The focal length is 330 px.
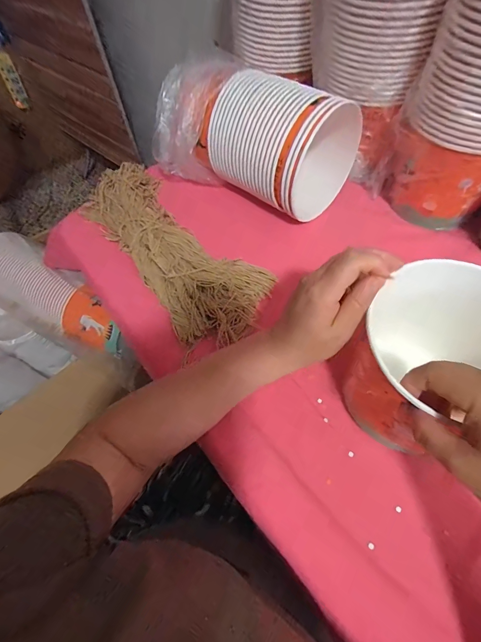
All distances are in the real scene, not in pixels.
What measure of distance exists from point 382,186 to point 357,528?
499mm

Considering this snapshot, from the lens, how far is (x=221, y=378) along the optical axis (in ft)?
1.06

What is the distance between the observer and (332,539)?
12.48 inches

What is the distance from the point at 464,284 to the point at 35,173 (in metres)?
2.17

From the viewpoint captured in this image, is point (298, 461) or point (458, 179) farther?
point (458, 179)

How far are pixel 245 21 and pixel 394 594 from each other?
2.511 feet

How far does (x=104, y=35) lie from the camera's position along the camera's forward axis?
1.15 metres

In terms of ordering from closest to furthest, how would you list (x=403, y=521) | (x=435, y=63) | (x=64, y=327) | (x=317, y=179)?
(x=403, y=521), (x=435, y=63), (x=317, y=179), (x=64, y=327)

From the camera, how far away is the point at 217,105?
49.8 centimetres

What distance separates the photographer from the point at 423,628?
272 millimetres

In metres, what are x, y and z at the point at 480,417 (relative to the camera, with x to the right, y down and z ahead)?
(0.138, 0.055, 0.188)

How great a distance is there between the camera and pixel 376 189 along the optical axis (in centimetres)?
55.1

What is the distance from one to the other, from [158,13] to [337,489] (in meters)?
1.51

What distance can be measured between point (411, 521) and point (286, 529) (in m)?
0.12

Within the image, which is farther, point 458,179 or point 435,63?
point 458,179

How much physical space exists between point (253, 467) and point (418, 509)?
0.17 meters

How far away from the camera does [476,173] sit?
43.1cm

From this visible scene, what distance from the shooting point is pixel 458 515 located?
31.5 cm

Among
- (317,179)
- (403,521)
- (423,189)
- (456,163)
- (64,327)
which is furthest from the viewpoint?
(64,327)

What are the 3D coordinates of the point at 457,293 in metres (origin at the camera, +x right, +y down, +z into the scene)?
(0.218, -0.028, 0.327)

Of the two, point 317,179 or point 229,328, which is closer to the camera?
point 229,328

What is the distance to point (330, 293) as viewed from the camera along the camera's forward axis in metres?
0.26

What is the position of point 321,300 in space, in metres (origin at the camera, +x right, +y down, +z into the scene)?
(0.066, -0.017, 0.265)
